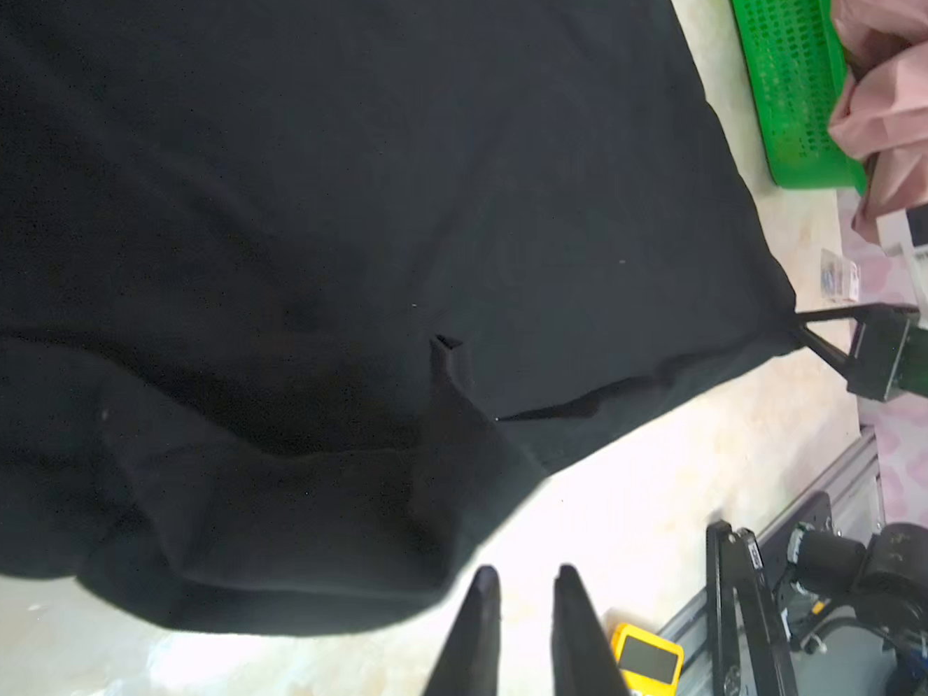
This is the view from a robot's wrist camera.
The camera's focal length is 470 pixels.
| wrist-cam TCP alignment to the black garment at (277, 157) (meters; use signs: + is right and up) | -0.115, +0.054 |
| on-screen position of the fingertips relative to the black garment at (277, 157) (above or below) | below |
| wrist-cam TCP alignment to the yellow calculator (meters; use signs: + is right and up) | +0.099, -0.290 |
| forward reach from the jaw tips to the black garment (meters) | 0.173 |
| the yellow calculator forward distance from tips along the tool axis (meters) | 0.152 |
